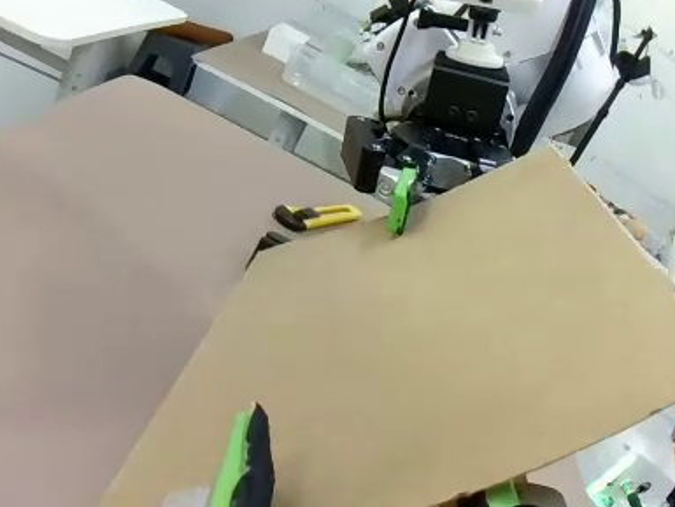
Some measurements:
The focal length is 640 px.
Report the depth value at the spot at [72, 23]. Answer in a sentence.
Relative to the camera, the spot at [72, 23] sits at a depth of 862 millimetres.
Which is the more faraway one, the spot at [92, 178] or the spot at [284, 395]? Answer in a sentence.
Looking at the spot at [92, 178] and the spot at [284, 395], the one further back is the spot at [92, 178].
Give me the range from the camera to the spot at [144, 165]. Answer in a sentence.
In this image, the depth of the spot at [144, 165] is roughly 592 millimetres.
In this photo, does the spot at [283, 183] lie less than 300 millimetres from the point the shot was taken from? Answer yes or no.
no
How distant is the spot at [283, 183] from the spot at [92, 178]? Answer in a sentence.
The actual distance between the spot at [92, 178] and the spot at [283, 183] is close to 245 millimetres.
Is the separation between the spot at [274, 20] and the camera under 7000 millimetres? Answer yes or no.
yes
